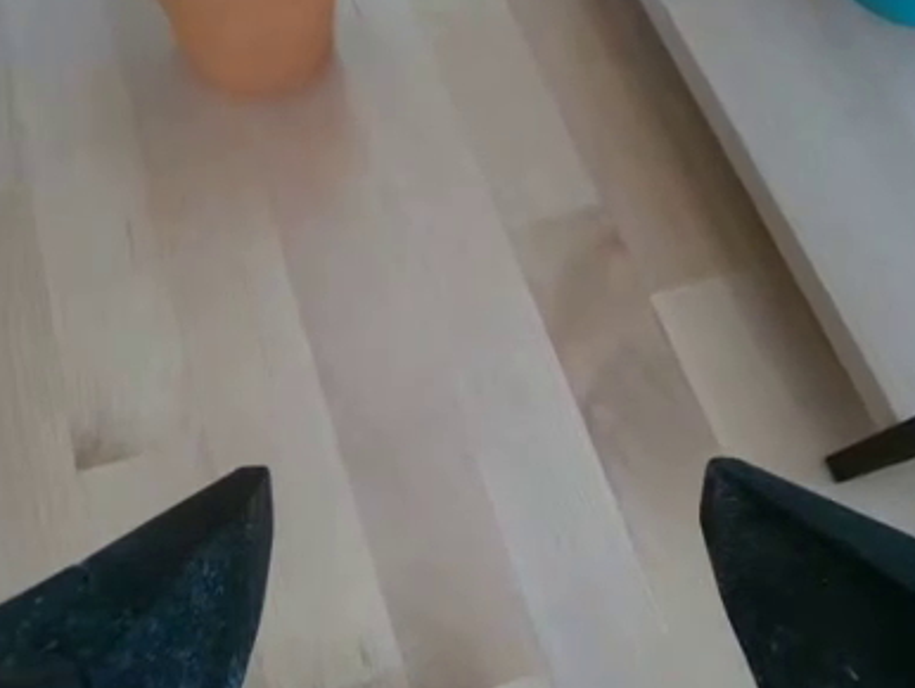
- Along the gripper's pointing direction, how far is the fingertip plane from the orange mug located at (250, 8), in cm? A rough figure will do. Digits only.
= 23
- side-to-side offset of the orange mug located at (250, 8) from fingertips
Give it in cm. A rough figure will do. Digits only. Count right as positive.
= -7
